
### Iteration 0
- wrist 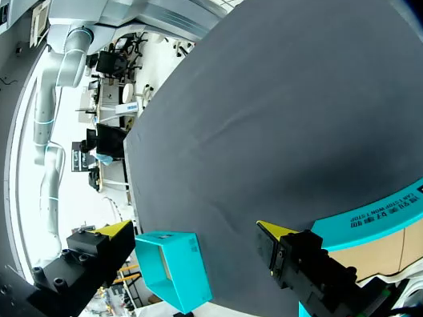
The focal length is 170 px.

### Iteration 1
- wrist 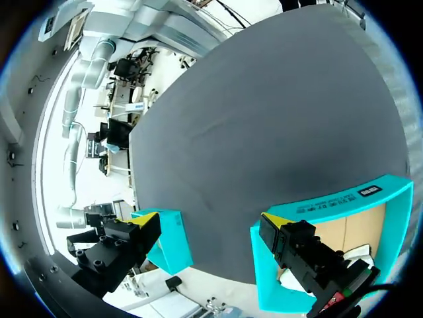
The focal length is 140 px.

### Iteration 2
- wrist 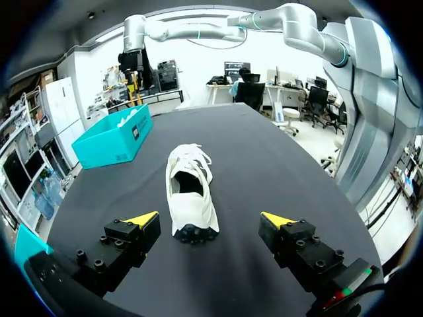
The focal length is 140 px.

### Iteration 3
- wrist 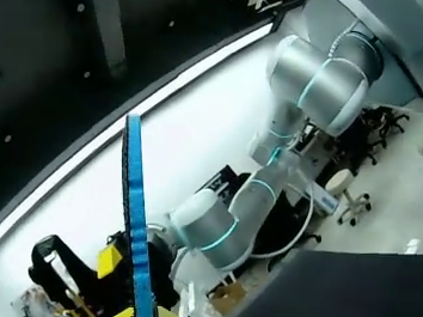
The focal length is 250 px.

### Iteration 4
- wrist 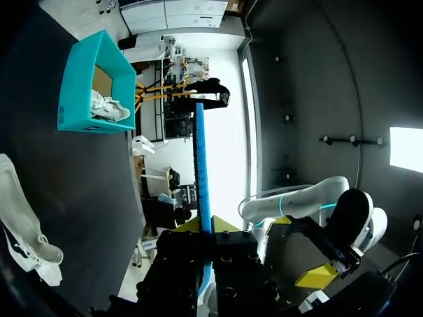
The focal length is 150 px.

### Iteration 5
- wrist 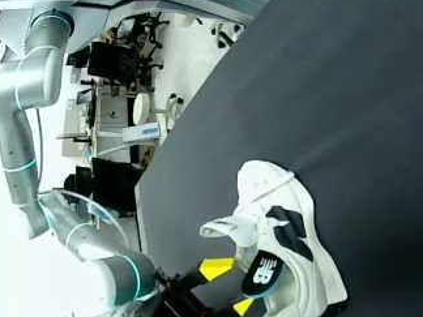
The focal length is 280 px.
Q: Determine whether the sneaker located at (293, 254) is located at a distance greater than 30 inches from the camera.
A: No
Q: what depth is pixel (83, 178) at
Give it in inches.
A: 84.9
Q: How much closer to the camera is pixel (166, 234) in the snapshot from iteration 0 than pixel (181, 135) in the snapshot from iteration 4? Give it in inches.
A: 81.5
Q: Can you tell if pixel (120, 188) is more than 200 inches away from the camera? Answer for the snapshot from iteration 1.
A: No
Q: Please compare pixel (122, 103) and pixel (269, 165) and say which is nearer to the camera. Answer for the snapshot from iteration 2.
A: pixel (269, 165)
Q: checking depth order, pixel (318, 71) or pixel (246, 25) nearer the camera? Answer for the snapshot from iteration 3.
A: pixel (318, 71)
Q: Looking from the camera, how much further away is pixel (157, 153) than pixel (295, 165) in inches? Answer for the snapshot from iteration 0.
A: 16.5
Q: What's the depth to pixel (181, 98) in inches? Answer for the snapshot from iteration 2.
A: 108.2
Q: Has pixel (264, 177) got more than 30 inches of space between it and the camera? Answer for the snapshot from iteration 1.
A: No
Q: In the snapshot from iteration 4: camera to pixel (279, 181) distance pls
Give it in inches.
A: 126.1
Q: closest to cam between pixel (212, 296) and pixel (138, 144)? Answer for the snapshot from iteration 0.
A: pixel (212, 296)
